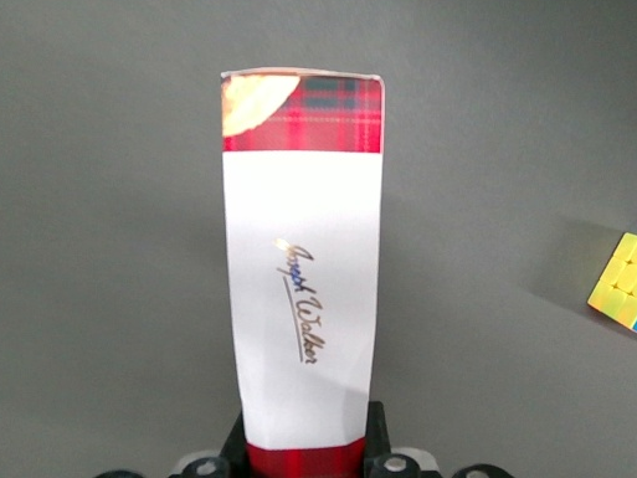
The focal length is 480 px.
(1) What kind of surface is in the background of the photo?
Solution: A plain grey surface
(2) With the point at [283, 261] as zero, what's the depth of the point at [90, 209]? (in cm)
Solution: 21.6 cm
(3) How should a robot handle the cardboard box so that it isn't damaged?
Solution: Grip it gently but firmly by its sides so the cardboard doesn't get crushed.
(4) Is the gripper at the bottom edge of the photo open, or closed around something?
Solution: Closed around something
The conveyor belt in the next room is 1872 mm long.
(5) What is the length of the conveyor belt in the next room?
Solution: 1872 mm
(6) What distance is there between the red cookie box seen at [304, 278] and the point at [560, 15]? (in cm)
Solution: 27.8 cm
